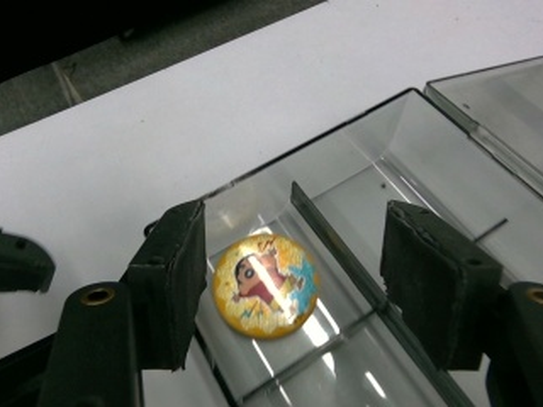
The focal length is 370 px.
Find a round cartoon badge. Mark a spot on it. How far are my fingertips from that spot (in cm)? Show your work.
Where the fingertips would meet: at (291, 224), depth: about 11.2 cm
Round cartoon badge: at (267, 284), depth: about 15.1 cm
Forward = object depth - fingertip depth = 15.1 - 11.2 = 3.9 cm
Right of the fingertips: about -0.7 cm
Down from the fingertips: about 2.7 cm
Straight-line distance = sqrt(forward^2 + right^2 + down^2) = sqrt(3.9^2 + (-0.7)^2 + 2.7^2) = 4.8 cm
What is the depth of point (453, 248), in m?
0.07
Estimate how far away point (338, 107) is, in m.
0.21
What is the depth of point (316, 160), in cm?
15.1
